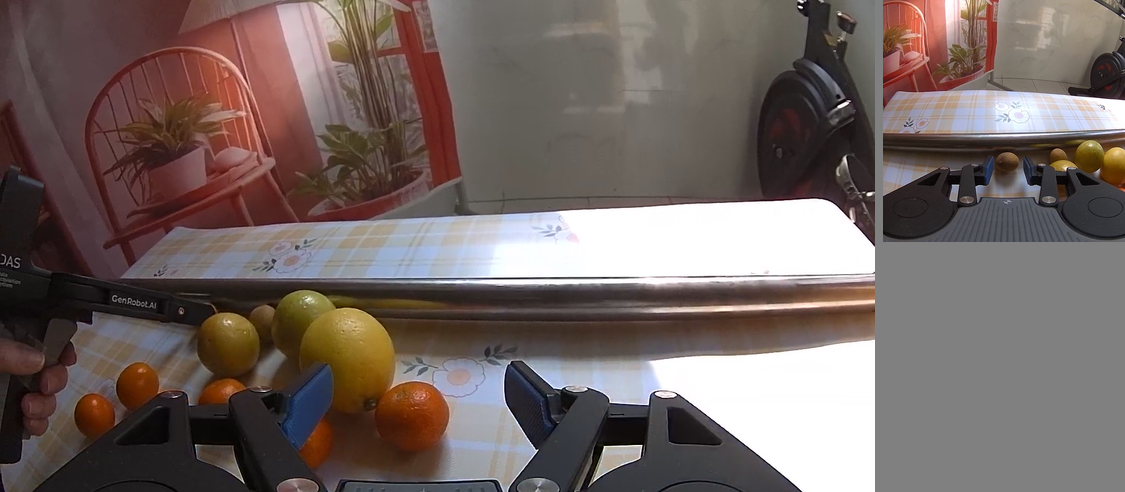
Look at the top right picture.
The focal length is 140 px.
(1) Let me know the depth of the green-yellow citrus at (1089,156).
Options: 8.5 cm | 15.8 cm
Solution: 15.8 cm
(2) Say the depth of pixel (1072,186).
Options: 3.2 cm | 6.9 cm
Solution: 6.9 cm
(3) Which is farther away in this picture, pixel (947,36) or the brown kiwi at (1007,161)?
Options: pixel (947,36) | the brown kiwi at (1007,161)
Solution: pixel (947,36)
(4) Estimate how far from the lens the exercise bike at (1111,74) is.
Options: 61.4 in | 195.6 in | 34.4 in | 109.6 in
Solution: 34.4 in
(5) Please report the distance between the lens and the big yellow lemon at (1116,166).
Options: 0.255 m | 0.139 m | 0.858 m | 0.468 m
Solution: 0.139 m
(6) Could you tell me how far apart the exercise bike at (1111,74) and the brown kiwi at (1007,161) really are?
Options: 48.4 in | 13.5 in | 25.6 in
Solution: 48.4 in
